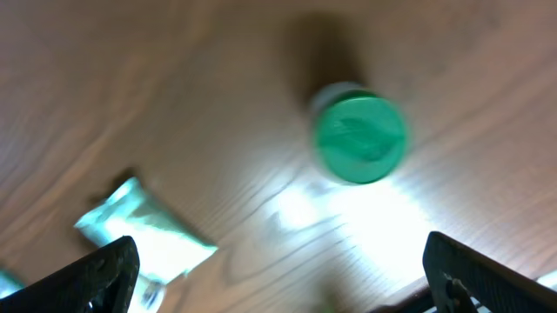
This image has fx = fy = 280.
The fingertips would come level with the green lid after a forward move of 11 cm.
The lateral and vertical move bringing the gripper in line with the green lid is 6 cm right and 0 cm up.
